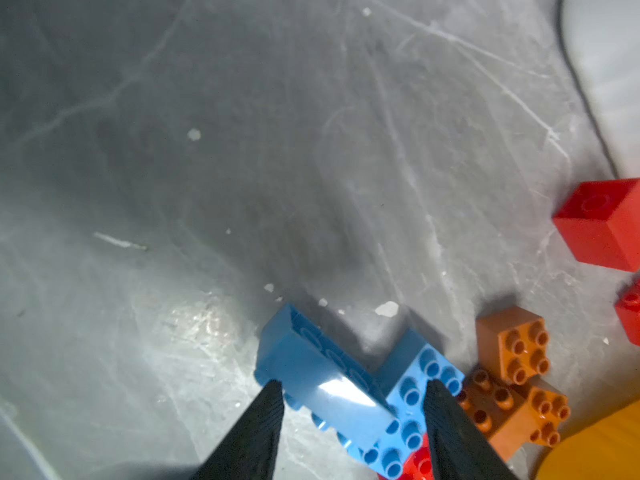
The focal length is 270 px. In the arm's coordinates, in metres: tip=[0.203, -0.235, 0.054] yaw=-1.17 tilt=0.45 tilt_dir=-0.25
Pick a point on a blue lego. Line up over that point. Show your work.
Blue lego: at (327, 382)
Where the gripper would land: (345, 372)
Error right in the picture ≈ -0.007 m
Error up in the picture ≈ -0.003 m
Picture right, in the arm's axes = (cos(yaw), sin(yaw)) = (cos(-1.17), sin(-1.17)) = (0.390, -0.921)
Picture up, in the arm's axes = (-sin(yaw), cos(yaw)) = (0.921, 0.390)
Move = error right × picture right + error up × picture up = -0.007 × (0.390, -0.921) + (-0.003) × (0.921, 0.390) = (-0.005, 0.005) m
Goal = tip + move = (0.203, -0.235) + (-0.005, 0.005) = (0.198, -0.230) m
Distance to move = √((-0.005)² + 0.005²) = 0.007 m
Lined up before the move (within 0.02 m)? 0.007 < 0.02, so yes
